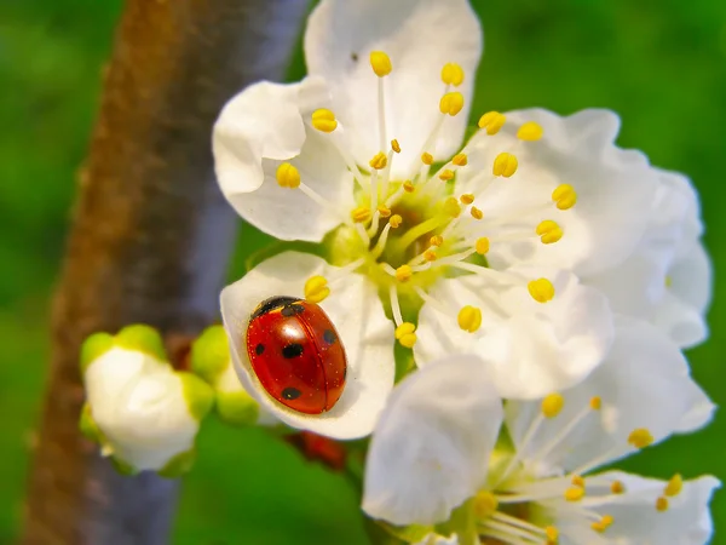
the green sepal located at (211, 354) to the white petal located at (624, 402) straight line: 2 centimeters.
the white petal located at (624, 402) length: 1 centimeter.
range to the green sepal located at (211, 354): 8 centimeters.
